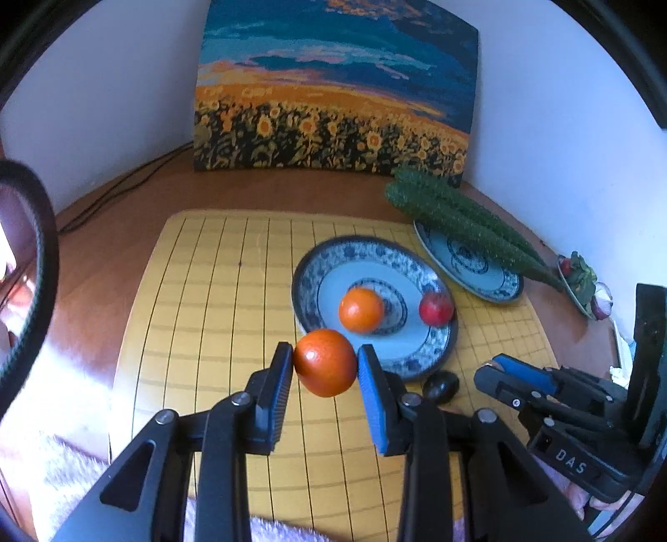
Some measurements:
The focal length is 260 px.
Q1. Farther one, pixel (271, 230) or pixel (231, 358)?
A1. pixel (271, 230)

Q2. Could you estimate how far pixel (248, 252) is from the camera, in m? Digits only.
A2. 0.229

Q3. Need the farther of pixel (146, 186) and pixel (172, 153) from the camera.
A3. pixel (172, 153)

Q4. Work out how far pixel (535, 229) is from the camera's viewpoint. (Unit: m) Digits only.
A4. 0.431

